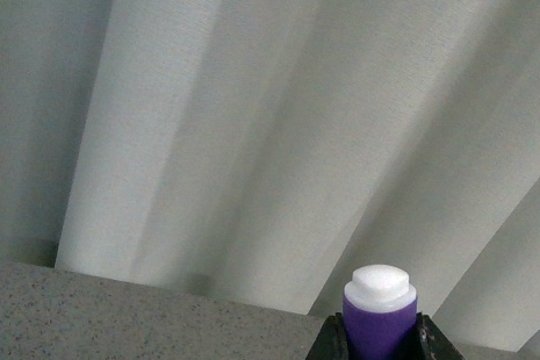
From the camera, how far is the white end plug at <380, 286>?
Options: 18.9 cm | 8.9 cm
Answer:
8.9 cm
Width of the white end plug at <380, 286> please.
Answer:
1.4 cm.
